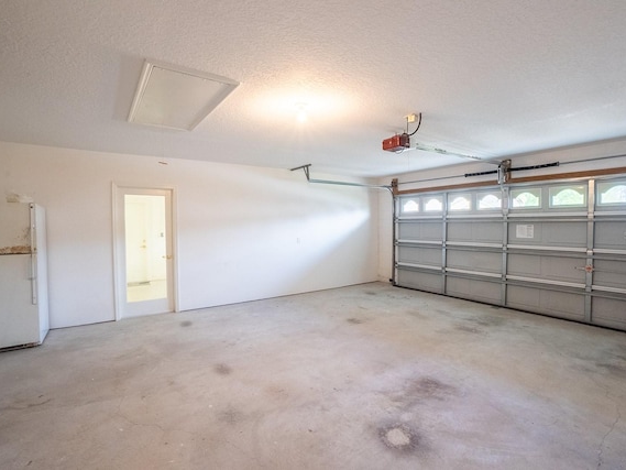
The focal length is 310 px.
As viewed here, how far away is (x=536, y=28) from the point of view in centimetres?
173

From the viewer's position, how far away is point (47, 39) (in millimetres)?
1777

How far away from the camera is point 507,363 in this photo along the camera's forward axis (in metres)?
3.11

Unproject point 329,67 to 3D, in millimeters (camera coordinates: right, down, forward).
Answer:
(114, -1168, 2131)

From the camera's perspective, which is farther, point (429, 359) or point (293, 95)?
point (429, 359)

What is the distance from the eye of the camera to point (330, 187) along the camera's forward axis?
669 cm

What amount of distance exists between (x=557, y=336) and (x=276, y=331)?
3.59m

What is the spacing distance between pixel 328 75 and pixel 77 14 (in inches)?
58.6

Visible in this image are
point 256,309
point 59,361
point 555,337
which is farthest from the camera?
point 256,309

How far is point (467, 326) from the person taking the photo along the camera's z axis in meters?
4.24

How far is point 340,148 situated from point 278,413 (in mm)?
3462

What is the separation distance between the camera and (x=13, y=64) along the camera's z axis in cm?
204

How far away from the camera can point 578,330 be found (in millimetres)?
4085

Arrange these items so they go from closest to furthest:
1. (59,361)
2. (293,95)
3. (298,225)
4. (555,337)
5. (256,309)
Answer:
1. (293,95)
2. (59,361)
3. (555,337)
4. (256,309)
5. (298,225)

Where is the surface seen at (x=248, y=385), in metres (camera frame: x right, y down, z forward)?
(-0.58, 1.33, 2.70)

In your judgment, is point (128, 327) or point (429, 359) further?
point (128, 327)

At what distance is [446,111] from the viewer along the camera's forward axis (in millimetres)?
3024

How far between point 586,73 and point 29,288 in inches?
223

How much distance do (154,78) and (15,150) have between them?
3086 millimetres

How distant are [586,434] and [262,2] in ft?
10.8

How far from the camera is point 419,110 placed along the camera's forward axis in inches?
117

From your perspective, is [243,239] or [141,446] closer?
[141,446]

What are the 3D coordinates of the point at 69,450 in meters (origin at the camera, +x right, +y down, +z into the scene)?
(-1.53, 1.36, 1.92)
